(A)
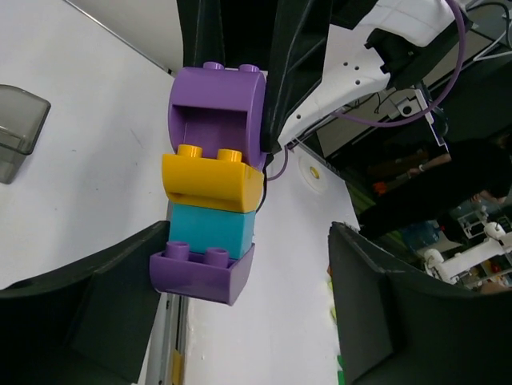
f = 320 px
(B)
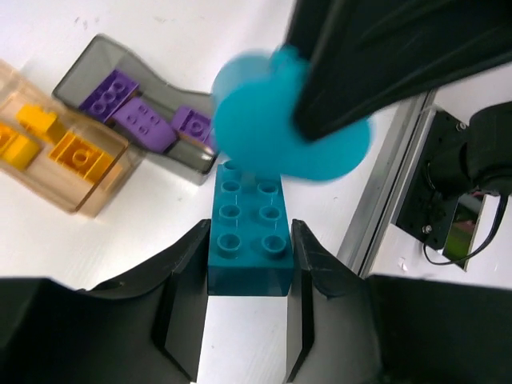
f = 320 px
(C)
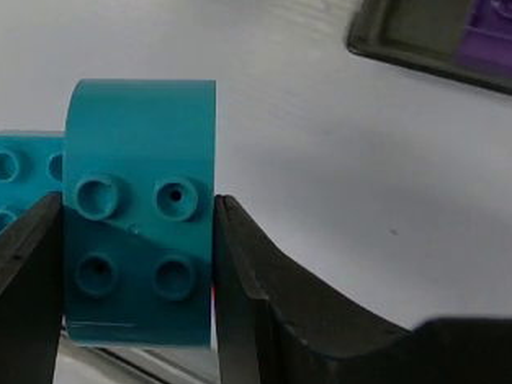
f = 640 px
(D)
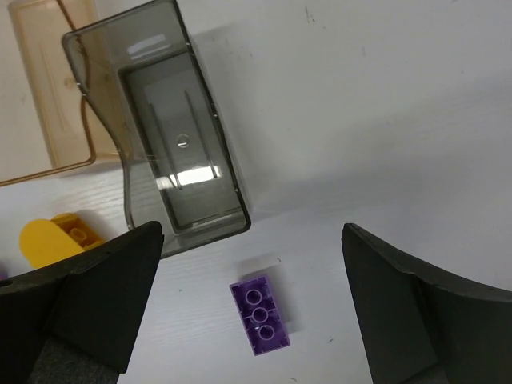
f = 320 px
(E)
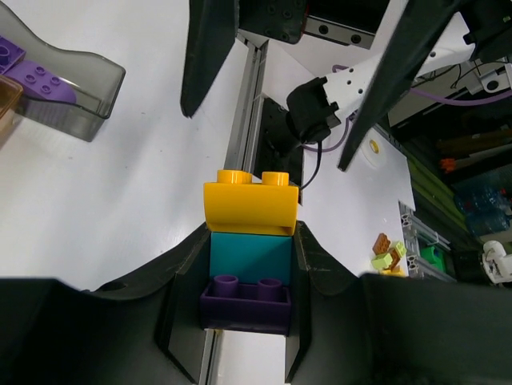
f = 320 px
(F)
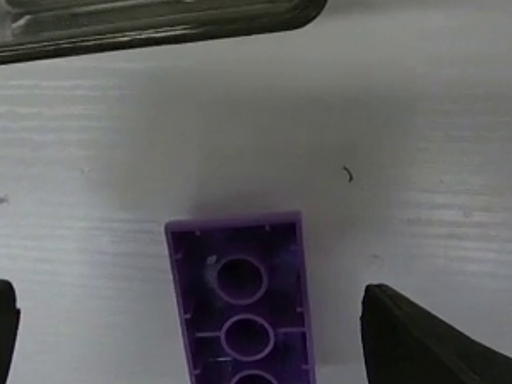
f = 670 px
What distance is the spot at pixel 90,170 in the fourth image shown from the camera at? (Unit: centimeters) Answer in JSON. {"answer_cm": 27.2}
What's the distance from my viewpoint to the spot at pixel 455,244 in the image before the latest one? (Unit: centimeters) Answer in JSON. {"answer_cm": 95.8}
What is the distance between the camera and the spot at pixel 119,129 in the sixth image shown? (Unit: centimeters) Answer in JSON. {"answer_cm": 16.8}
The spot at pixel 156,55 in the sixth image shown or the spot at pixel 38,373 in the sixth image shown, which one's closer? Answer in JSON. {"answer": "spot at pixel 156,55 in the sixth image shown"}
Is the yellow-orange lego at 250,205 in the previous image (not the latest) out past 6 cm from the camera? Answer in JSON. {"answer": true}
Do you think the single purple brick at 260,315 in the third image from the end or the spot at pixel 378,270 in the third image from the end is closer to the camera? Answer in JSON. {"answer": "spot at pixel 378,270 in the third image from the end"}
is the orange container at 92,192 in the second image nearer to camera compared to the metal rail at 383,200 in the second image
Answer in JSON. {"answer": true}
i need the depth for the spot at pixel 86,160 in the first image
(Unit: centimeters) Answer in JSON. {"answer_cm": 41.2}
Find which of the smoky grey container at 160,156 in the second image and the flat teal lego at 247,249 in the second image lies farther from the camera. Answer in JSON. {"answer": "smoky grey container"}
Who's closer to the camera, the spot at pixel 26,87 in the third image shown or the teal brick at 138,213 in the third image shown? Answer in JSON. {"answer": "teal brick at 138,213 in the third image shown"}
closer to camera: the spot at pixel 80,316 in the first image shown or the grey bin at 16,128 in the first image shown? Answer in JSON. {"answer": "spot at pixel 80,316 in the first image shown"}
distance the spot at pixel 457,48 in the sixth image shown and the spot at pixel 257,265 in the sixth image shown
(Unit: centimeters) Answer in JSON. {"answer_cm": 6.8}
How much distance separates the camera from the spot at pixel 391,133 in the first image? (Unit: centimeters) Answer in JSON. {"answer_cm": 345.2}
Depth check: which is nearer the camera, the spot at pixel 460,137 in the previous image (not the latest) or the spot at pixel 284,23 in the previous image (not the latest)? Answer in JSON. {"answer": "spot at pixel 284,23 in the previous image (not the latest)"}
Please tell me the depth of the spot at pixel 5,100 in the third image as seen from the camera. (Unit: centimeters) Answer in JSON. {"answer_cm": 37.3}
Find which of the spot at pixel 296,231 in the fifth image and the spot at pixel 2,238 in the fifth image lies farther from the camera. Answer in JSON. {"answer": "spot at pixel 2,238 in the fifth image"}
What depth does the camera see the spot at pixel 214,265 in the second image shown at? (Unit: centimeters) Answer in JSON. {"answer_cm": 11.1}
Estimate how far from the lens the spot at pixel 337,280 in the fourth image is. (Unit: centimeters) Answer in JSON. {"answer_cm": 27.3}
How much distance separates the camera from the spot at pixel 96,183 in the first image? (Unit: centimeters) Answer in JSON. {"answer_cm": 40.5}
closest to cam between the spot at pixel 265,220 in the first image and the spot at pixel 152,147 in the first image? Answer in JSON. {"answer": "spot at pixel 152,147 in the first image"}
